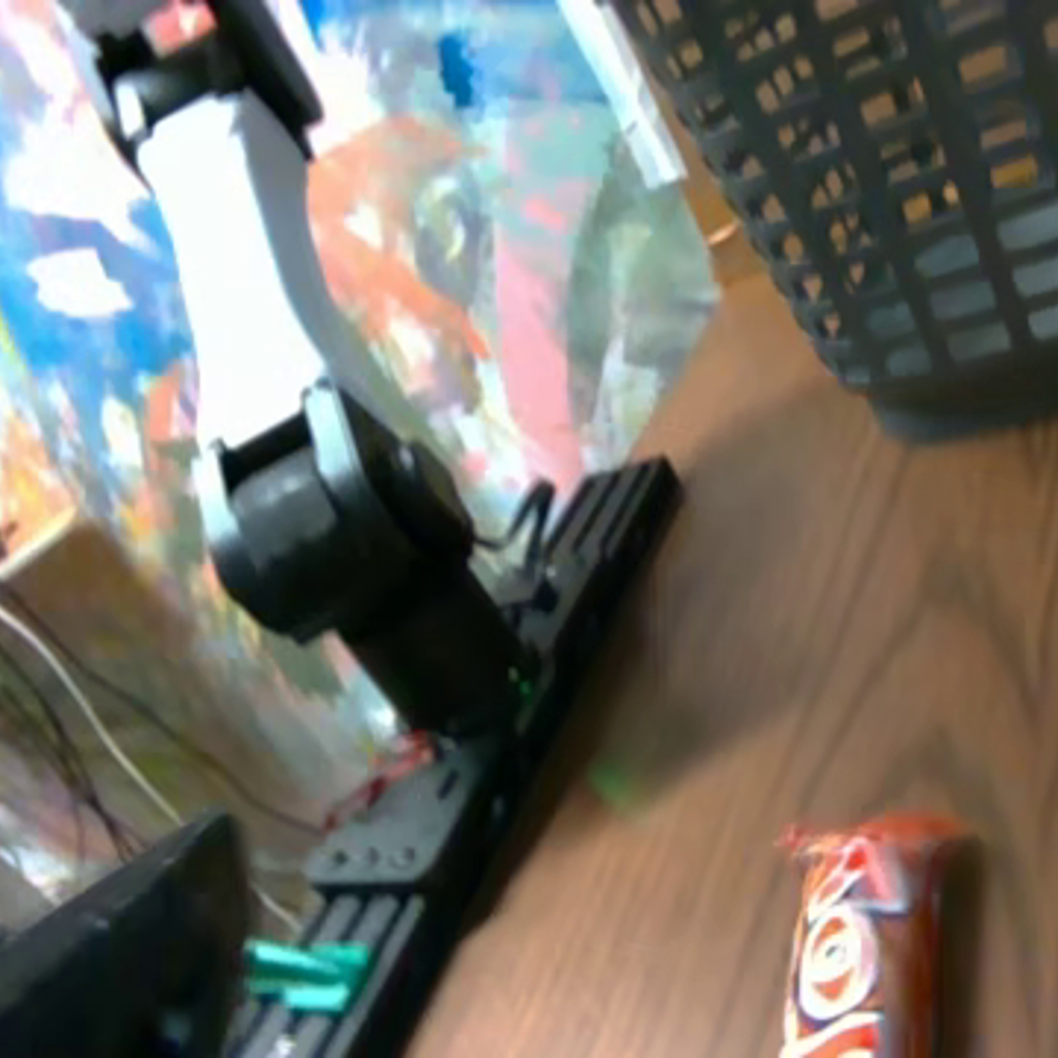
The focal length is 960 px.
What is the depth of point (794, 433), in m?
0.563
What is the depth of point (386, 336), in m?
1.072
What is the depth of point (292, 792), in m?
1.743
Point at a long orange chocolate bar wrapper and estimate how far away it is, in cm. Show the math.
Position in the image: (862, 983)
Edge pixels: (796, 935), (940, 937)
Apparent size = √((940 − 796)² + (937 − 935)²) = 144 px
Physical size ≈ 3.9 cm
Depth = focal length × physical size / apparent size = 960 × 3.9 / 144 = 26.0 cm
